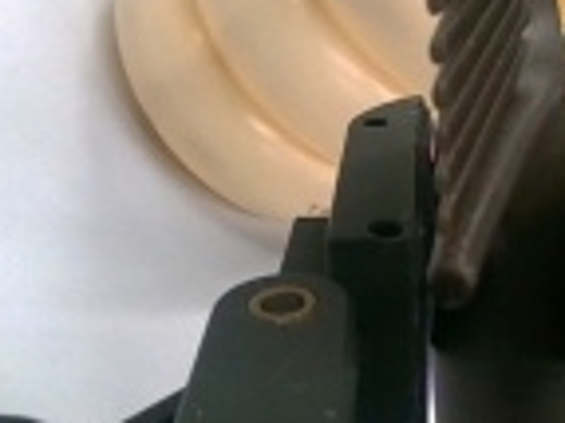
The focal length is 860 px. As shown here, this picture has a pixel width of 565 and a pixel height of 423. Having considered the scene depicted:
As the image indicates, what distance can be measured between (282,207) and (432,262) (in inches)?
5.87

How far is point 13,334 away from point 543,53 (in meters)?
0.138

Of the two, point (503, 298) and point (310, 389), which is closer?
point (310, 389)

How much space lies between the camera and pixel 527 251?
0.280ft

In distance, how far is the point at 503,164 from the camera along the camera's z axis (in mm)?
83

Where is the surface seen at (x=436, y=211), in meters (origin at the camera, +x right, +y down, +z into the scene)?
(0.016, 0.000, 0.086)

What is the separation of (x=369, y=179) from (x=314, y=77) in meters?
0.111

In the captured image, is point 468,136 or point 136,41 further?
point 136,41

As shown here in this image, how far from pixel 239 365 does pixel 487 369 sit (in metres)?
0.033

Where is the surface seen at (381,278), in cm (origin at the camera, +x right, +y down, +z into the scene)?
(0.9, 0.6, 7.9)

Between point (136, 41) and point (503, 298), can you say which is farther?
point (136, 41)

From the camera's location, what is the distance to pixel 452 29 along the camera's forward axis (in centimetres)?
8.5

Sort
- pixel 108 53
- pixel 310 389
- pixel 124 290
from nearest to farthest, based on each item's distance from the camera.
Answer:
pixel 310 389
pixel 124 290
pixel 108 53

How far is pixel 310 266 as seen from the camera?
0.286 feet

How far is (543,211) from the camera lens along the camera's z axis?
8.5cm

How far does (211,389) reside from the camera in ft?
0.212

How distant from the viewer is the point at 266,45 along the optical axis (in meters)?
0.197

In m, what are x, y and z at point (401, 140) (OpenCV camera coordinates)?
(0.014, -0.008, 0.097)

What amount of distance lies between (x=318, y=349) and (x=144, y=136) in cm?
17.3

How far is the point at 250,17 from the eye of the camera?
0.644 feet

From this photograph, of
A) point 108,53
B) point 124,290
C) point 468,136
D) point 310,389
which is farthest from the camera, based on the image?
point 108,53

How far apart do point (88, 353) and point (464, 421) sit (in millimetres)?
122

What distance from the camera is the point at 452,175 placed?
84mm
